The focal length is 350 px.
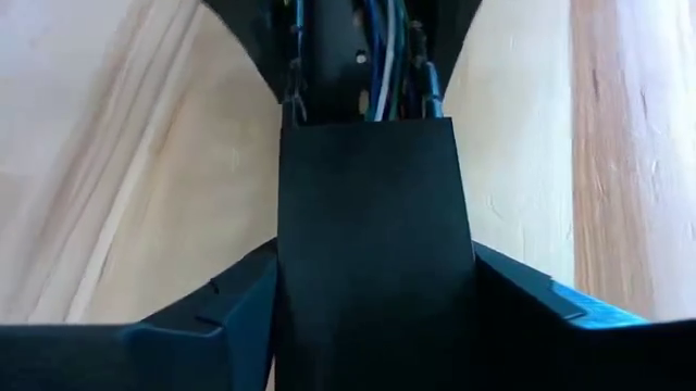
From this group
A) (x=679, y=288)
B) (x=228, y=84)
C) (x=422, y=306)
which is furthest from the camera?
(x=228, y=84)

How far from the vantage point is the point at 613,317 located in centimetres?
6.0

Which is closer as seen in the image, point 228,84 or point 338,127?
point 338,127

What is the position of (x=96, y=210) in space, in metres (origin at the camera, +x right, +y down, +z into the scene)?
(-0.114, 0.006, 0.159)

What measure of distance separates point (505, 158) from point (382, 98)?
7.1cm

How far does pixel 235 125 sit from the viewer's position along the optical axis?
167 mm

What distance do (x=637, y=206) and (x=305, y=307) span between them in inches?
5.42

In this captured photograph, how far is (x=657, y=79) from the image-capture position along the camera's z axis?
155 millimetres

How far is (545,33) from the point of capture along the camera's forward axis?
16.8cm

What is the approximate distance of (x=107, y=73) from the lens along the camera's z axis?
186 mm

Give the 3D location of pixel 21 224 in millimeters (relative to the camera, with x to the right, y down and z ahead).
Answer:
(-150, 13, 161)

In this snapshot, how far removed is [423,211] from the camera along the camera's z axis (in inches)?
3.35

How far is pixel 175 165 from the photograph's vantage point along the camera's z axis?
16.3 centimetres

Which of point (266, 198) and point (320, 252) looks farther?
point (266, 198)

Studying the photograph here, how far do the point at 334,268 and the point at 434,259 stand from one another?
23 mm

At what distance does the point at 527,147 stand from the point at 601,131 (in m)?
0.032

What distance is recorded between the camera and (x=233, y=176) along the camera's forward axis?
158mm
